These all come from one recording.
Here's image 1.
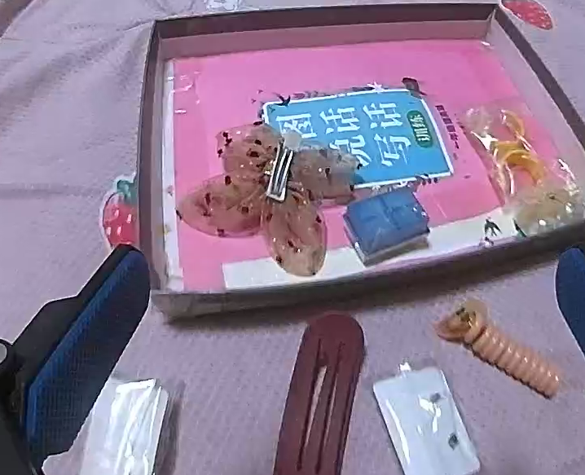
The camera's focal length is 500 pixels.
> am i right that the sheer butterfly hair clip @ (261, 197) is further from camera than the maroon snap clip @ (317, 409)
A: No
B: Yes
B
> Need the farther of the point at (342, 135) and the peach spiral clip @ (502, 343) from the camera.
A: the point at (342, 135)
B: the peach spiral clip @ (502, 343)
A
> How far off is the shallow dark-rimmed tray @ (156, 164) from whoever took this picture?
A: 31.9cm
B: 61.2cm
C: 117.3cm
A
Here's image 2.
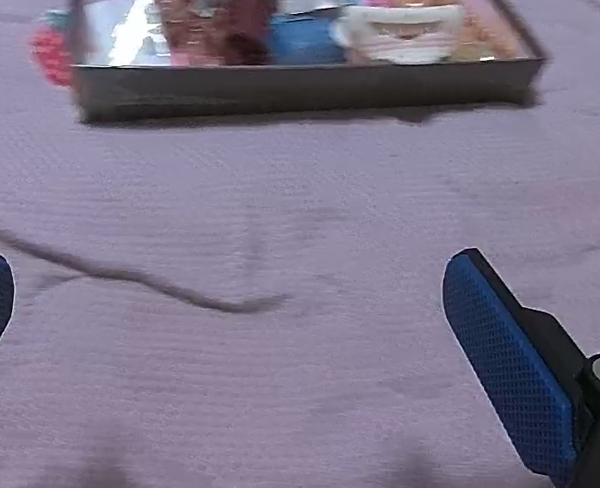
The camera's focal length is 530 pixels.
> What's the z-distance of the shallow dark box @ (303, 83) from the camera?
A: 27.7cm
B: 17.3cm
A
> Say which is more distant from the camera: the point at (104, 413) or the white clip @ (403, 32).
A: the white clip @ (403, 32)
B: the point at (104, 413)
A
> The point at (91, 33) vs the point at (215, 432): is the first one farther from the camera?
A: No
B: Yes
B
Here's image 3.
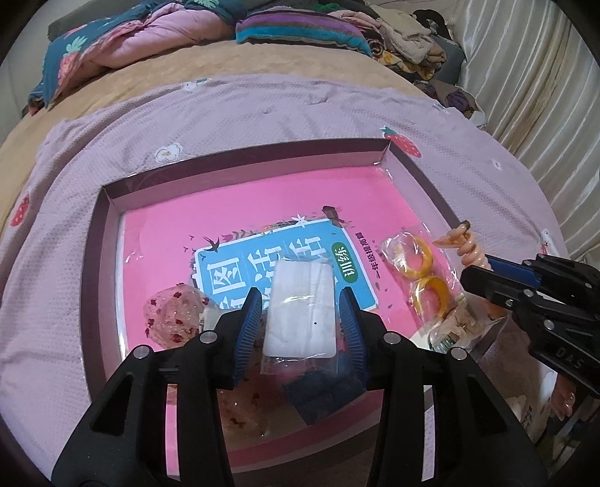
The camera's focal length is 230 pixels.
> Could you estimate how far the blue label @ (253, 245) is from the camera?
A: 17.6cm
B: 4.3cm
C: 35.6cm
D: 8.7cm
A
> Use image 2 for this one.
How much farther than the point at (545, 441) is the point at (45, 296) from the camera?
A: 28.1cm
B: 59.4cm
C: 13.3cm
C
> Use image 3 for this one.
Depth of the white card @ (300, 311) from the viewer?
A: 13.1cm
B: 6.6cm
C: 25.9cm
A
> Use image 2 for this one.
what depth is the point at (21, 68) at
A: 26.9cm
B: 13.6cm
A
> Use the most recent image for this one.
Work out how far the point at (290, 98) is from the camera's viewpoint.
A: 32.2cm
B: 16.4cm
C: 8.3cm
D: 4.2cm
A
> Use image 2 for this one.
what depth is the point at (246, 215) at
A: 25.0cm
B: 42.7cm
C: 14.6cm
A
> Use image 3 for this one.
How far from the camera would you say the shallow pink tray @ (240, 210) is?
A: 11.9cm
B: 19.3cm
B
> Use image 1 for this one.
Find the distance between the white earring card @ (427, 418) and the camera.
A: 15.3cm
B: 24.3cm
B
